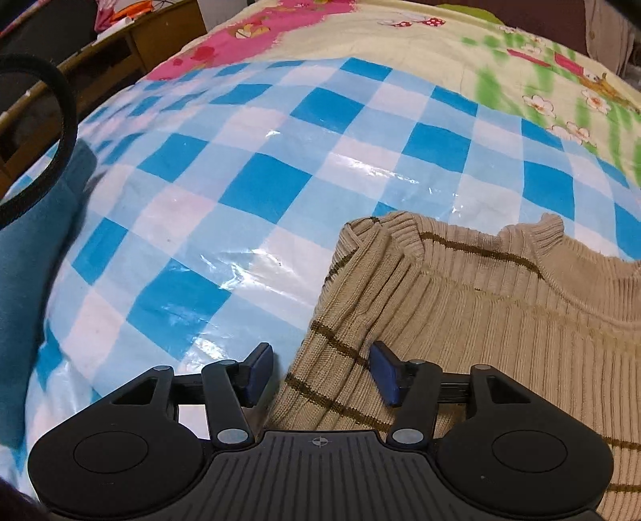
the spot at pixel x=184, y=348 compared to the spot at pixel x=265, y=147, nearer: The spot at pixel x=184, y=348
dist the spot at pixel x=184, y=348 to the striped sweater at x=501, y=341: 18.4cm
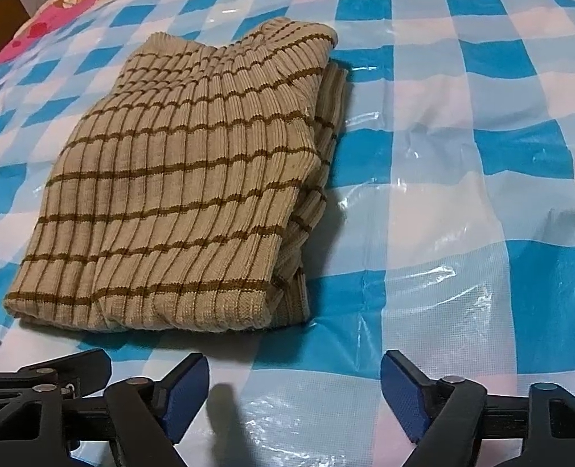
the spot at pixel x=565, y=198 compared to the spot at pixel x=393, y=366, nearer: The spot at pixel x=393, y=366
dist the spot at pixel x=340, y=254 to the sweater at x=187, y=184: 8.9cm
